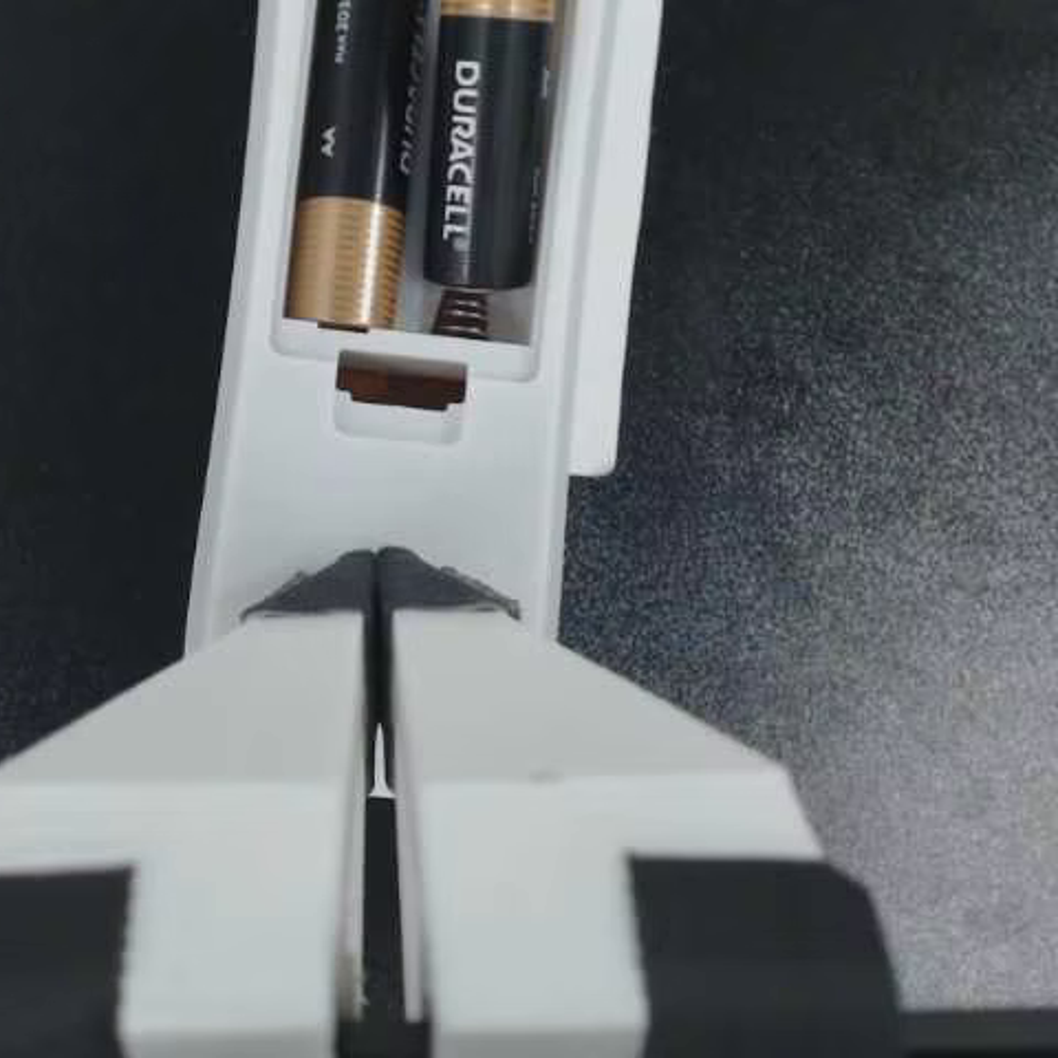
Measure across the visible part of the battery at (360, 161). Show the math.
Actual span ≈ 1.4 cm
Edge pixels: (303, 156), (412, 167)
Span in the image = √((412 − 303)² + (167 − 156)²) = 110 px
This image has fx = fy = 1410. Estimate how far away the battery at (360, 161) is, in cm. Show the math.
Depth = focal length × actual span ÷ span in the image = 1410 × 1.4 ÷ 110 = 17.9 cm
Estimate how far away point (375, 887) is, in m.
0.183
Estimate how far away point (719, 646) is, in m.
0.199
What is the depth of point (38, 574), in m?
0.197
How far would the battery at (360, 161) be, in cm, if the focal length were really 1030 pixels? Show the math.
Depth = focal length × actual span ÷ span in the image = 1030 × 1.4 ÷ 110 = 13.1 cm
